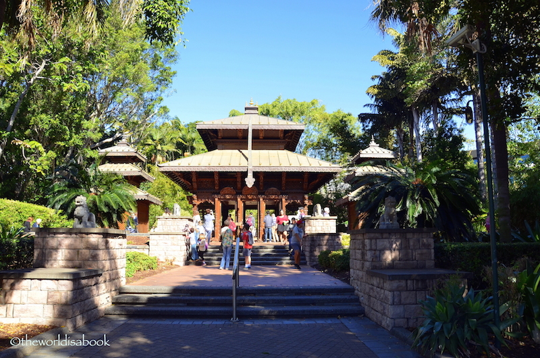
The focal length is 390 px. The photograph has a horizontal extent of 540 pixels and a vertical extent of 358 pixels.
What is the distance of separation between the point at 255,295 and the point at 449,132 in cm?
2905

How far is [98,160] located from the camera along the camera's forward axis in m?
14.6

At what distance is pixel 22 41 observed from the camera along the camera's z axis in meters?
8.12

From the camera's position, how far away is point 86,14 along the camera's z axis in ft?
27.6

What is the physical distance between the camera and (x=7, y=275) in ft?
22.8

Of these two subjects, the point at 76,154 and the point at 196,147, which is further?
the point at 196,147

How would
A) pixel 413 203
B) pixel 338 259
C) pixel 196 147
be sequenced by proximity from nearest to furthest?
1. pixel 413 203
2. pixel 338 259
3. pixel 196 147

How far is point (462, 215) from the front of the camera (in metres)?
10.3

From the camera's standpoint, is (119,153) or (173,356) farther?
(119,153)

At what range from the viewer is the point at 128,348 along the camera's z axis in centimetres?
596

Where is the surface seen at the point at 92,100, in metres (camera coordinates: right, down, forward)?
(-12.95, -5.68, 28.64)

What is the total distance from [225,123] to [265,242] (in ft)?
24.7

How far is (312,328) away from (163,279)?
5.56 metres

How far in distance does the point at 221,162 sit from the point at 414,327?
16.8m

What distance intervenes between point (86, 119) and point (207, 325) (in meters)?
25.0

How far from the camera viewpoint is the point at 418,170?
425 inches

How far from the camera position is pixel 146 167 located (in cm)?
3703

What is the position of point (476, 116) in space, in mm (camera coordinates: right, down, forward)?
(13941, -4221, 26594)

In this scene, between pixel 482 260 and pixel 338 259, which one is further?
pixel 338 259

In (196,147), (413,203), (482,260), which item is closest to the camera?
(482,260)

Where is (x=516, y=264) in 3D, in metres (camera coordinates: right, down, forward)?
(4.35, 1.51, 6.96)

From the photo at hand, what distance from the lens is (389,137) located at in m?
45.4

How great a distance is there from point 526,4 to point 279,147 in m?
18.4
